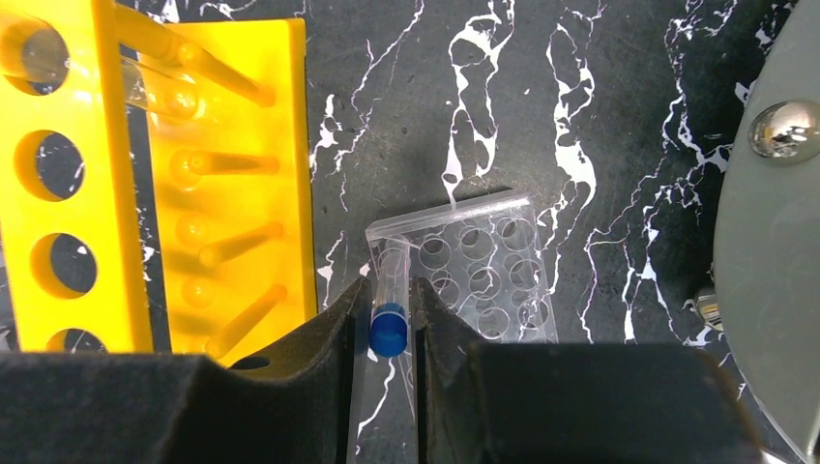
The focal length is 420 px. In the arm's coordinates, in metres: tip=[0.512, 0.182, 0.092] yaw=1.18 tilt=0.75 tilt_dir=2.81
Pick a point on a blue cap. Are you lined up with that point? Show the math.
Blue cap: at (388, 326)
Where the gripper would land if it went straight down: (400, 255)
Gap right in the picture: about 0.002 m
Gap up in the picture: about -0.008 m
Picture right, in the arm's axes = (cos(yaw), sin(yaw)) = (cos(1.18), sin(1.18)) = (0.381, 0.925)
Picture up, in the arm's axes = (-sin(yaw), cos(yaw)) = (-0.925, 0.381)
Move = gap right * picture right + gap up * picture up = 0.002 * (0.381, 0.925) + (-0.008) * (-0.925, 0.381) = (0.008, -0.001) m
Target = tip + move = (0.512, 0.182) + (0.008, -0.001) = (0.520, 0.181) m
Length of the move = sqrt(0.008^2 + (-0.001)^2) = 0.008 m
Lined up (within 0.02 m)? 0.008 < 0.02, so yes
